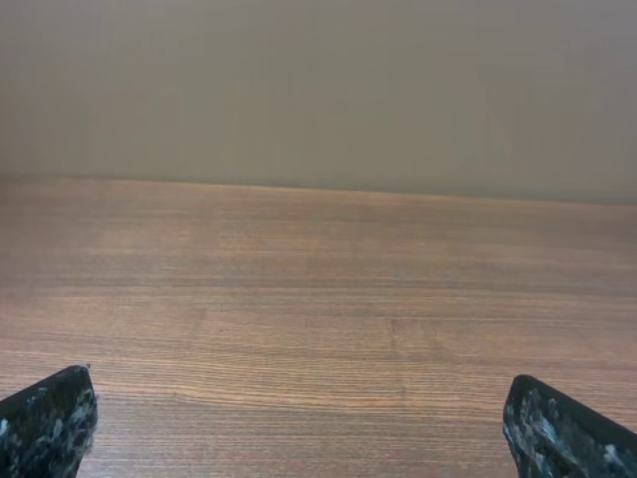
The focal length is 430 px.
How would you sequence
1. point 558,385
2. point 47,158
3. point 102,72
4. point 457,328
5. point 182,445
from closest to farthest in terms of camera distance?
point 182,445, point 558,385, point 457,328, point 102,72, point 47,158

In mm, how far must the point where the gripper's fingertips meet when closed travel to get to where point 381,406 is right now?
228

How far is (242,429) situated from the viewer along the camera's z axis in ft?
0.913

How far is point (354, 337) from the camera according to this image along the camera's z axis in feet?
1.184

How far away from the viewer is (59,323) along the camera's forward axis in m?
0.352

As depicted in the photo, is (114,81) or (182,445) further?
(114,81)

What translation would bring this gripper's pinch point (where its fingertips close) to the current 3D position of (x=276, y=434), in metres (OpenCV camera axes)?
(-0.023, 0.093, 0.181)

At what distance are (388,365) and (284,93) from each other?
1.283 feet

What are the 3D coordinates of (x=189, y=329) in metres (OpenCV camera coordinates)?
(-0.108, 0.076, 0.356)

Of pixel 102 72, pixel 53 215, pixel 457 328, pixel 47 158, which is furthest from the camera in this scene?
pixel 47 158

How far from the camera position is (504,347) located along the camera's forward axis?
362 mm

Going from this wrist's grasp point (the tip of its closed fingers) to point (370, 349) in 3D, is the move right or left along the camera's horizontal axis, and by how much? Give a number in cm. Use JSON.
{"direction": "right", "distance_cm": 4.6}

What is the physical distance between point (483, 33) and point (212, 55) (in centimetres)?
34.4

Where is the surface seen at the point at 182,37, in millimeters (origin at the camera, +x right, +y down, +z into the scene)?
(-173, -256, 540)

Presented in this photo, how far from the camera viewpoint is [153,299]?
388 mm

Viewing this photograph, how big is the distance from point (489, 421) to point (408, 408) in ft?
0.181

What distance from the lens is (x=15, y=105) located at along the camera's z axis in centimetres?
57.8

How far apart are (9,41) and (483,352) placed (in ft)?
2.177

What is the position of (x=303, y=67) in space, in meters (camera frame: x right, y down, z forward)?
(-0.020, -0.224, 0.560)

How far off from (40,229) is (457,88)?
0.546m

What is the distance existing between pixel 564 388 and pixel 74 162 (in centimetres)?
65.6

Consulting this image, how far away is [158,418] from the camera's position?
0.921 feet

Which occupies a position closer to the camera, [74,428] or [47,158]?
[74,428]

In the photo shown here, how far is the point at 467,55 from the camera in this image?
21.79 inches

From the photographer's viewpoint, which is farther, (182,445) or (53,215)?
(53,215)

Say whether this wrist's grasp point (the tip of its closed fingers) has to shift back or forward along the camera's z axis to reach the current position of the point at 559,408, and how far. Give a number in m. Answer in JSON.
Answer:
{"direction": "back", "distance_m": 0.017}

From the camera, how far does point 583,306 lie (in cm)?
41.9
